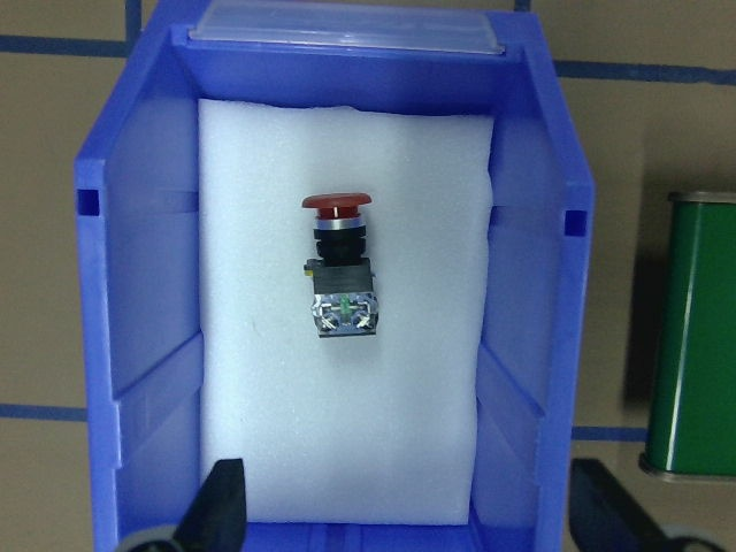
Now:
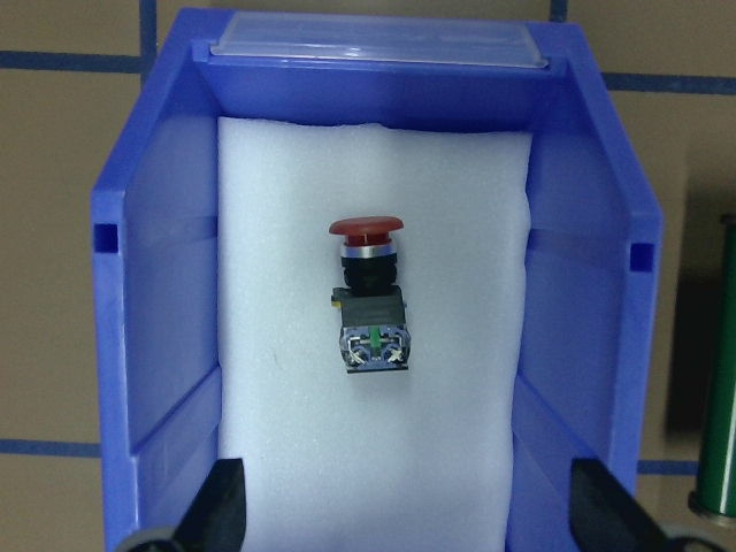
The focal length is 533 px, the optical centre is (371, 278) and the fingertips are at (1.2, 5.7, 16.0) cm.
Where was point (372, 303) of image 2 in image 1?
[341, 272]
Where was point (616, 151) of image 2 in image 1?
[559, 128]
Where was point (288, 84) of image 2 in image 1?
[263, 68]
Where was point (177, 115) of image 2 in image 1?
[159, 96]
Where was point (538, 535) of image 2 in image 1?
[499, 494]
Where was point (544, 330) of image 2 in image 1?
[501, 298]
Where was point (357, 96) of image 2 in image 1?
[329, 79]
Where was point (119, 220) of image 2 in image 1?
[100, 186]
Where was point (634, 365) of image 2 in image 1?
[568, 321]
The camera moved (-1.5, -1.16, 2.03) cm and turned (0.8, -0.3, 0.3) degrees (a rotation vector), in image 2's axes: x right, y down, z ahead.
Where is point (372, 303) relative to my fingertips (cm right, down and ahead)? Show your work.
In image 1: (341, 272)
Lens distortion: small
With the camera's turn undone = (341, 272) rotated by (-0.8, 0.3, -0.3) degrees = (344, 280)
Shift in x = 344 - 372 = -28 px
Pixels from centre = 344 - 371 = -27 px
Depth = (focal length * move right - pixels from centre * move ahead) / shift = (533 * (-1.5) - (-27) * 2.03) / (-28) = (-799.5 - (-54.81)) / (-28) = -744.69 / (-28) = 26.6 cm
Right of the camera = (x - centre x) * depth / focal length = (372 - 371) * 26.6 / 533 = 0.0 cm
Down from the camera = (y - centre y) * depth / focal length = (303 - 278) * 26.6 / 533 = 1.2 cm
From the fingertips = (right, down, depth) - fingertips = (0.0, 1.2, 26.6) - (1.2, 5.7, 16.0) = (-1.2, -4.5, 10.6) cm
Is that point where the fingertips would close? no
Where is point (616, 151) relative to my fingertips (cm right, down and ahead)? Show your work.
In image 1: (559, 128)
Lens distortion: small
With the camera's turn undone = (559, 128) rotated by (-0.8, 0.3, -0.3) degrees = (561, 135)
Shift in x = 561 - 616 = -55 px
Pixels from centre = 561 - 371 = 190 px
Depth = (focal length * move right - pixels from centre * move ahead) / shift = (533 * (-1.5) - 190 * 2.03) / (-55) = (-799.5 - 385.7) / (-55) = -1185.2 / (-55) = 21.5 cm
Right of the camera = (x - centre x) * depth / focal length = (616 - 371) * 21.5 / 533 = 9.9 cm
Down from the camera = (y - centre y) * depth / focal length = (151 - 278) * 21.5 / 533 = -5.1 cm
From the fingertips = (right, down, depth) - fingertips = (9.9, -5.1, 21.5) - (1.2, 5.7, 16.0) = (8.7, -10.8, 5.5) cm
Is that point where the fingertips would close? no
